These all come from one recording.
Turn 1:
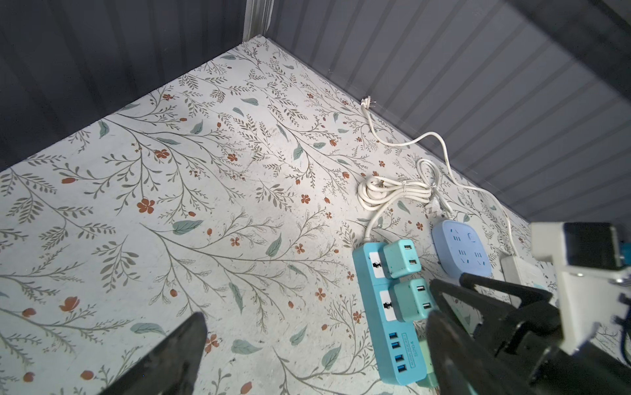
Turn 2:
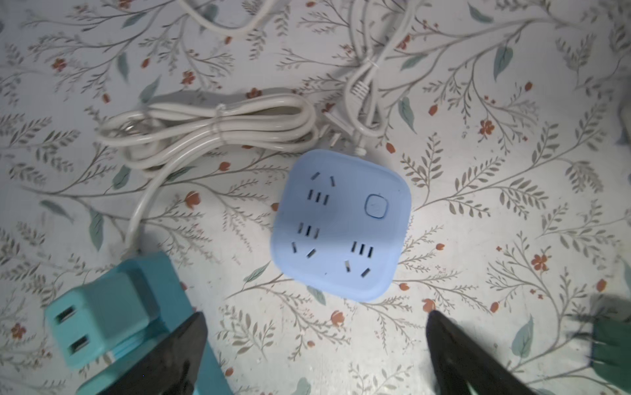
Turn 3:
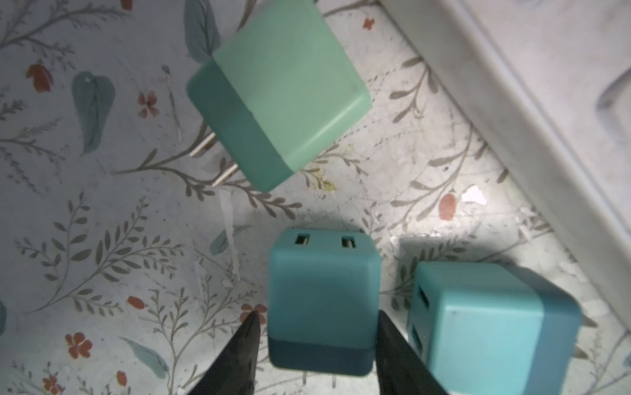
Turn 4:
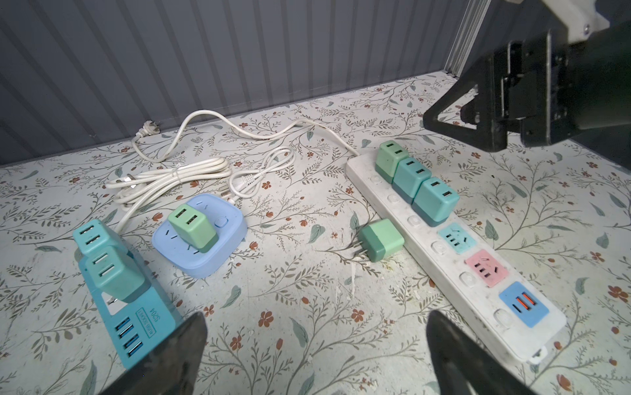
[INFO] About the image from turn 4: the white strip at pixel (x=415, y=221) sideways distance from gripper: 13.6 cm to the right
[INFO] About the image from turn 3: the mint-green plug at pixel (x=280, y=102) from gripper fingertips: 8.3 cm
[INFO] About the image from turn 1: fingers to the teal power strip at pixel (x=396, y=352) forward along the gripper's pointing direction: 9.7 cm
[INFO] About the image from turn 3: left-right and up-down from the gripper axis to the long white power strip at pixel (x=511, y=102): 5.3 cm to the right / 8.2 cm up
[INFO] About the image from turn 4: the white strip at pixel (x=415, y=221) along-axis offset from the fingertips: 18.8 cm
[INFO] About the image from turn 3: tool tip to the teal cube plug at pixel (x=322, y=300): 2.6 cm
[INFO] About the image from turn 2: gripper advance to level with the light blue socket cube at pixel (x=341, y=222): 8.1 cm
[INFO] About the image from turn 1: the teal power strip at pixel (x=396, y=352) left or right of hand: Right
